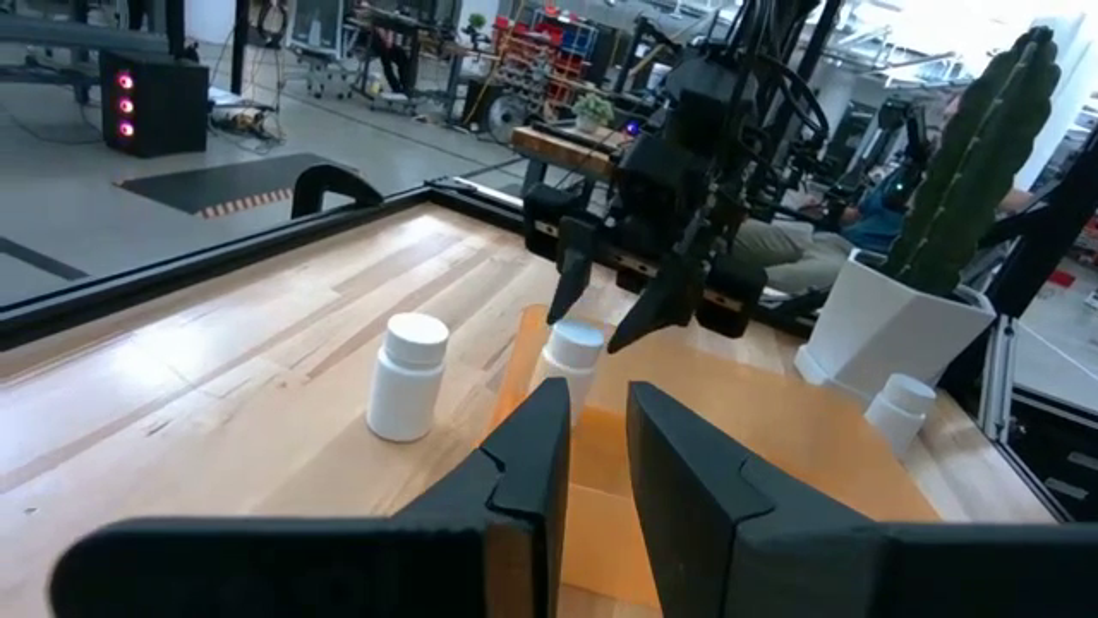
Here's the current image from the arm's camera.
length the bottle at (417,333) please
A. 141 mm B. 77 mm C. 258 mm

B

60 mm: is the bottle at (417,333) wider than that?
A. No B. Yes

A

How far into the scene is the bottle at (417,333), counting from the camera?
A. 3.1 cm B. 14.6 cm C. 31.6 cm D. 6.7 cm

C

